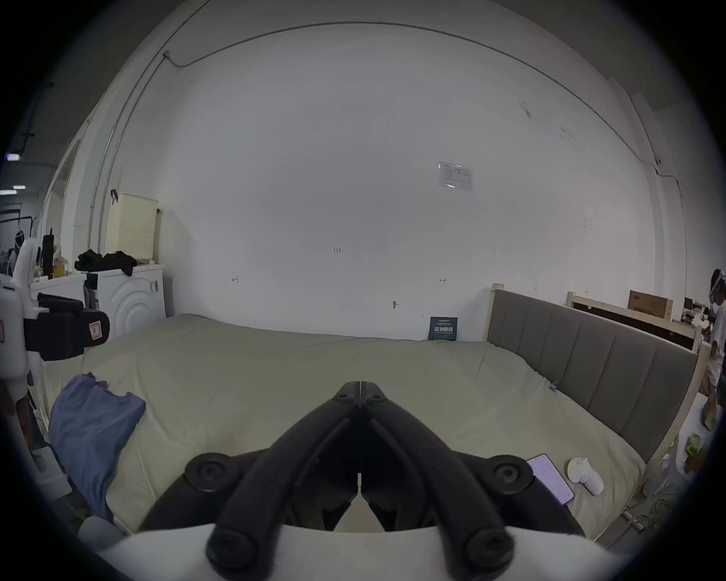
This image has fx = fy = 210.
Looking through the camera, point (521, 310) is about 83.1cm away.
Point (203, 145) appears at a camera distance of 105.1cm.
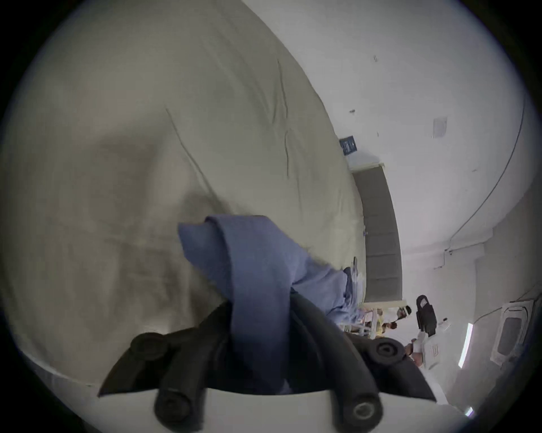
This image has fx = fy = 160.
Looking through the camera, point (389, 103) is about 72.5cm away.
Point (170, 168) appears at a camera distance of 8.9cm.
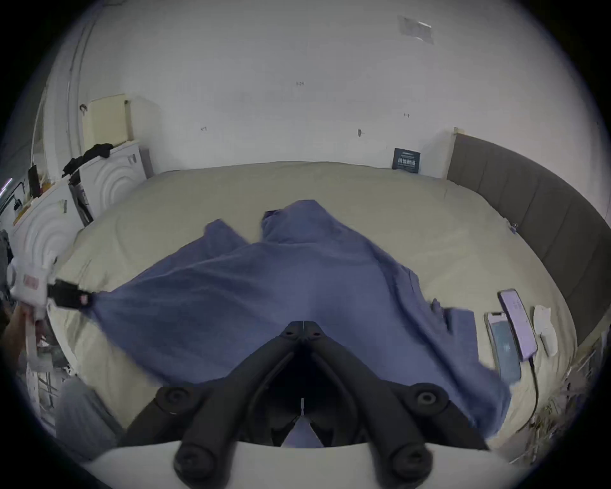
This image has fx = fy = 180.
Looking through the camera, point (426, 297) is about 24.7cm away.
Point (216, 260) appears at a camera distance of 29.2cm.
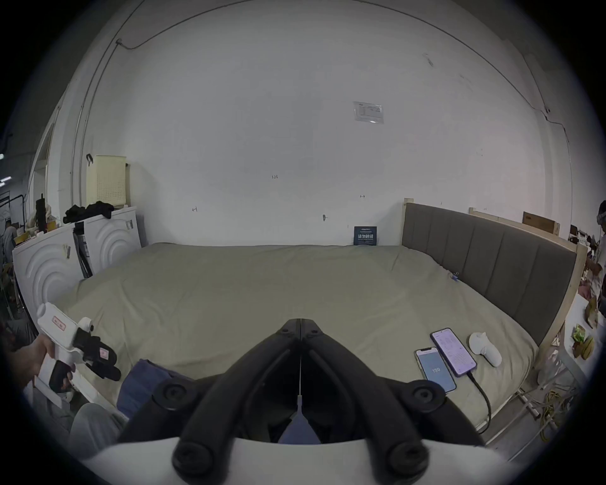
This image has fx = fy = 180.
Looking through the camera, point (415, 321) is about 43.6cm away.
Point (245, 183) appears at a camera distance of 116.0cm.
